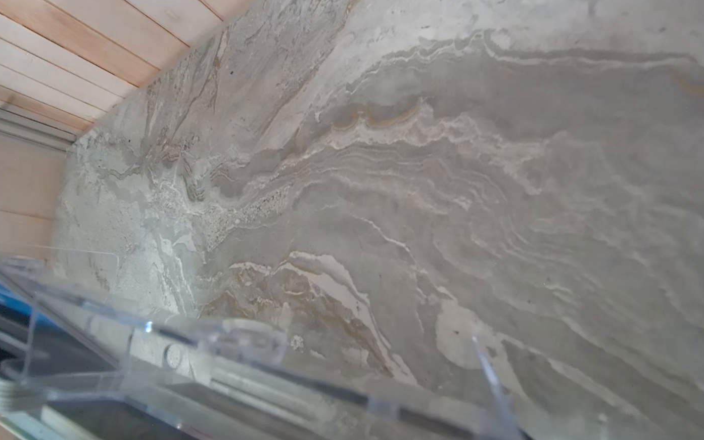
- Tell me how far into the scene point (482, 93) sits, measured from the camera. Report lengths in inches.
- 5.9 inches
- how far between point (482, 93) and point (334, 228)
Report lengths in inches.
- 3.4 inches
- Camera-to-point (230, 156) range? Report lengths in inches.
- 9.7 inches
- How far away from the viewer does point (177, 96) sit? Report lengths in inches.
- 12.4 inches
- Of the two, point (448, 105) and point (694, 253), which is closest to the camera?
- Point (694, 253)
- i need the depth for point (242, 200)
Report lengths in inches.
- 9.0 inches
- depth from camera for point (334, 228)
Report lengths in inches.
- 7.1 inches
